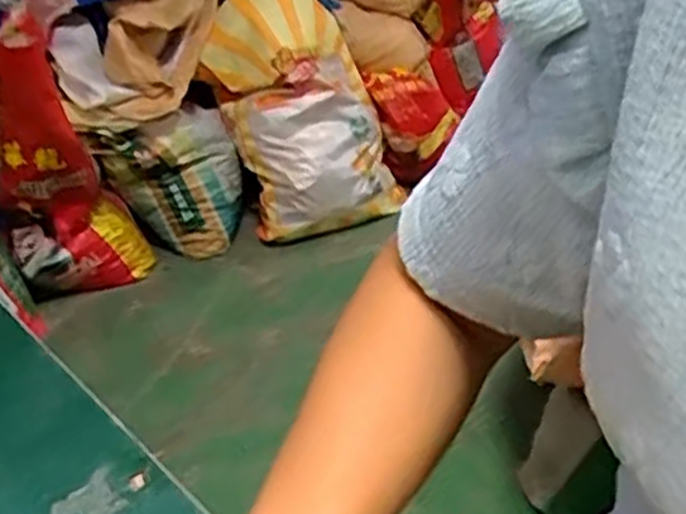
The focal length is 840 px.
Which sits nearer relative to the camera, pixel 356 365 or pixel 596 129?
pixel 596 129

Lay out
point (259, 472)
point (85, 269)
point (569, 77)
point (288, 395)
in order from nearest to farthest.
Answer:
point (569, 77)
point (259, 472)
point (288, 395)
point (85, 269)

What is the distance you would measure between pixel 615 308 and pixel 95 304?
1688mm

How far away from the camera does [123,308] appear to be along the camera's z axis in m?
1.81

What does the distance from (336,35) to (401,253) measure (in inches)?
62.58

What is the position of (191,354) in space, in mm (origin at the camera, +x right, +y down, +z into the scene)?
(-298, 191, 1658)

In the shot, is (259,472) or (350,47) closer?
(259,472)

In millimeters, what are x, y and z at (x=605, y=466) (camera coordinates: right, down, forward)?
(388, 310, 1254)

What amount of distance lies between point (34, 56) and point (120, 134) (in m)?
0.26

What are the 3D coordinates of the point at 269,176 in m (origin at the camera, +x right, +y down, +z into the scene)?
(-0.168, -0.185, 1.919)

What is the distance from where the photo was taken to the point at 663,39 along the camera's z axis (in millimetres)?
225

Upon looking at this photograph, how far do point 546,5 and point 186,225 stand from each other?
169.2 cm

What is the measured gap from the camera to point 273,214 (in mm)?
1938

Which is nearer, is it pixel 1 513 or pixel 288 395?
pixel 1 513

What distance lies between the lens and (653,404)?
232 millimetres

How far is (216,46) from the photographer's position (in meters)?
1.81

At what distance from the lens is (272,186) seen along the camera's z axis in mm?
1931

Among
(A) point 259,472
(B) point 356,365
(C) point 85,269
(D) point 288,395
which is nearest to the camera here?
(B) point 356,365

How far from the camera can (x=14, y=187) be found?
167.3 centimetres

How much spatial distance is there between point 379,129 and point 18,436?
1.61 metres

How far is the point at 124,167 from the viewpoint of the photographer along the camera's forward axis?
182.0 cm

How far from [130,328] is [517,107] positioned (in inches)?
60.74

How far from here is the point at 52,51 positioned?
1.74 m
